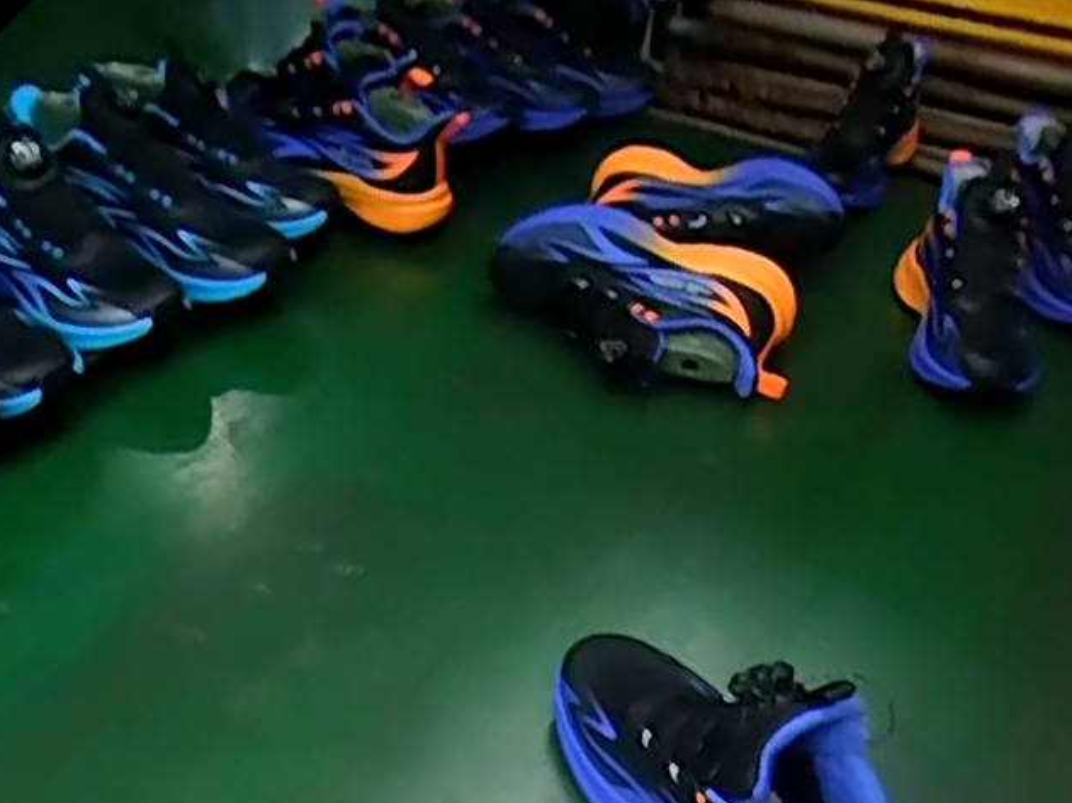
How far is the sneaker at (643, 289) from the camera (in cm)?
86.8
